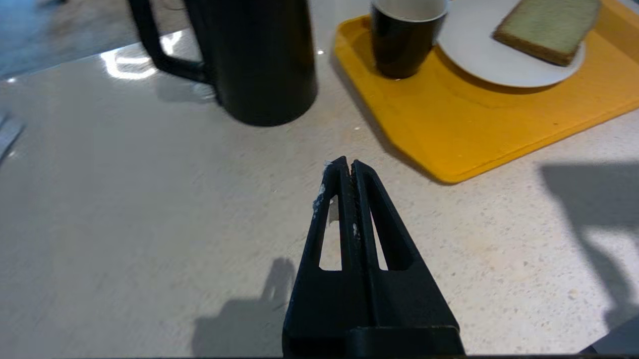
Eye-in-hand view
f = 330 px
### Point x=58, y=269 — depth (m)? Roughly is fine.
0.42 meters

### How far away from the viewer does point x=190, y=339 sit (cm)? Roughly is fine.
36 centimeters

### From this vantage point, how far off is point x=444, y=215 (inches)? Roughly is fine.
16 inches

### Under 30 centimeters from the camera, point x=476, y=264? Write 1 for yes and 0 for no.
0

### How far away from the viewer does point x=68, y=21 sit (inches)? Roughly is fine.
84 inches

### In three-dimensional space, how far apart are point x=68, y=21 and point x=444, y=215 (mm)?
2689 millimeters

